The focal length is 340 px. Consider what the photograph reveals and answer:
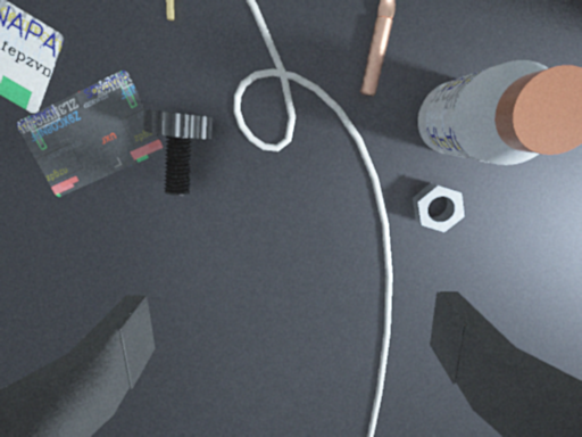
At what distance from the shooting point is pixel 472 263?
0.765ft

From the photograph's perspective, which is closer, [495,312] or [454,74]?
[454,74]

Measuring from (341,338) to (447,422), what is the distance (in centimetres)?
11.0

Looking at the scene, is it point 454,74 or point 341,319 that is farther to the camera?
point 341,319

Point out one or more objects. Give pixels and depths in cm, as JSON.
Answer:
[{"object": "nut", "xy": [449, 212], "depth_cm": 21.8}, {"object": "bolt", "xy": [177, 145], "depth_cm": 20.2}, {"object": "bottle", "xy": [506, 113], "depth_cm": 12.7}, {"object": "card", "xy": [90, 134], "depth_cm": 22.7}]

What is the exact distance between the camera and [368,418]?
27.1cm

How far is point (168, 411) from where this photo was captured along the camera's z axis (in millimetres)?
282

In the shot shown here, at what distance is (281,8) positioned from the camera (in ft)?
0.662

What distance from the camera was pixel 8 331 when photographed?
0.272 metres

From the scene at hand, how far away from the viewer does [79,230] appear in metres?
0.246

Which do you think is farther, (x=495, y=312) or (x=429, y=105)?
(x=495, y=312)

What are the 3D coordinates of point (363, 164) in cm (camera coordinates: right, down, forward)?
(4.6, -3.5, 22.1)

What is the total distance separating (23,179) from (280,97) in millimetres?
187

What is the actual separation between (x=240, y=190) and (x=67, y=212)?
0.410ft

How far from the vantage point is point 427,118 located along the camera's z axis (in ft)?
0.635

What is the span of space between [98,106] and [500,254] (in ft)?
0.923

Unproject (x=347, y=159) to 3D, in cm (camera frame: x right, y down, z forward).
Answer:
(3.6, -3.8, 22.1)

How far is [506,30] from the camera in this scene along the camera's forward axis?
19.7 centimetres
